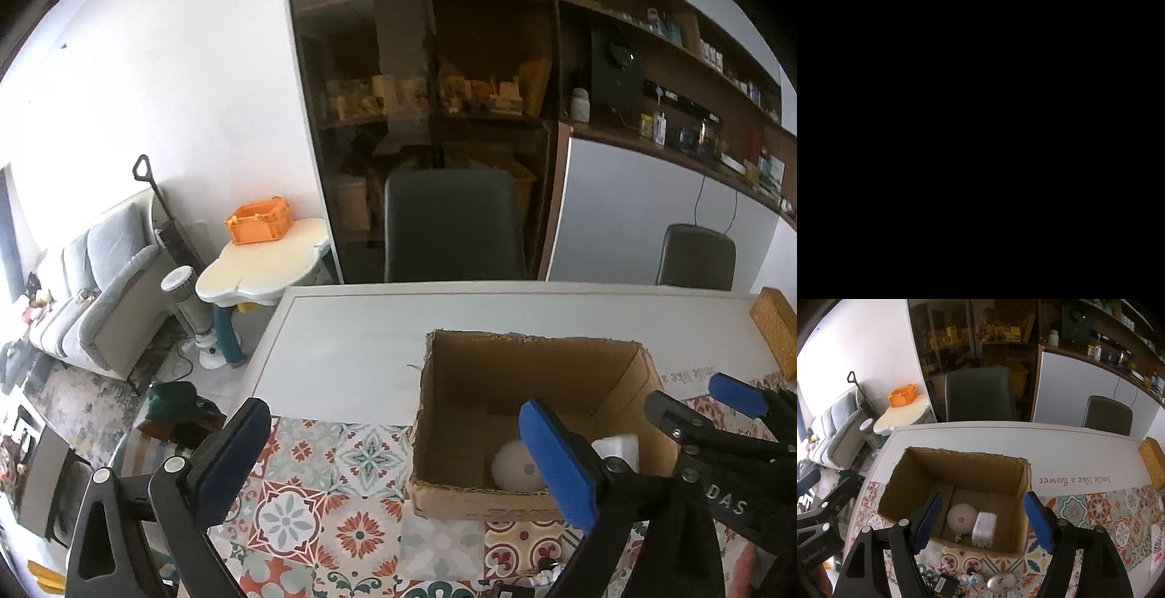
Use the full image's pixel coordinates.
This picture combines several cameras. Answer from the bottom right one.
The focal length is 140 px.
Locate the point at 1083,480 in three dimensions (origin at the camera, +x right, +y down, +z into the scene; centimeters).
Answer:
(30.1, 7.0, 34.4)

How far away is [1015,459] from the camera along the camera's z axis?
0.730 ft

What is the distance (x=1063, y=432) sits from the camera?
0.474 meters

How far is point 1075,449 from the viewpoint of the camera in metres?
0.418

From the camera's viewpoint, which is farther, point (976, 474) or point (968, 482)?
point (968, 482)

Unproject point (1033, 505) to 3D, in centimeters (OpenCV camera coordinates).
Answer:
(3.6, 3.5, 9.4)

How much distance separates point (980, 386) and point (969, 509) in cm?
65.6

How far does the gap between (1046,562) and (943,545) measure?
23.6 cm

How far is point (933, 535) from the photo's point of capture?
280mm

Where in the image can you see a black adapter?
[945,584]

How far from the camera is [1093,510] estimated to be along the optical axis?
0.283 meters

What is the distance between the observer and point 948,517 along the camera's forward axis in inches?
11.29

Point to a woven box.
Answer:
(1152, 464)

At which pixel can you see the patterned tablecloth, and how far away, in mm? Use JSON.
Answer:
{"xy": [1096, 506], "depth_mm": 287}

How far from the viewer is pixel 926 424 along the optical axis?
557mm

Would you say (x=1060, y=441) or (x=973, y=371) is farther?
(x=973, y=371)

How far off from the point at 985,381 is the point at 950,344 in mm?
462

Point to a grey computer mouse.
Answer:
(1001, 580)

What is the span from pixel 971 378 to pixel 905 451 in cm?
61.8

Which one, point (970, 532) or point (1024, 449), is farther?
point (1024, 449)

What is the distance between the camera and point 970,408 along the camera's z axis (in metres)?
0.778

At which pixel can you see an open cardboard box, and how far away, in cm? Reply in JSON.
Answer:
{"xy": [926, 478], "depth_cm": 33.3}

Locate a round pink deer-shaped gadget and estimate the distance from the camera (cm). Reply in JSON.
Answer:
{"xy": [961, 519], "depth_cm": 27.8}
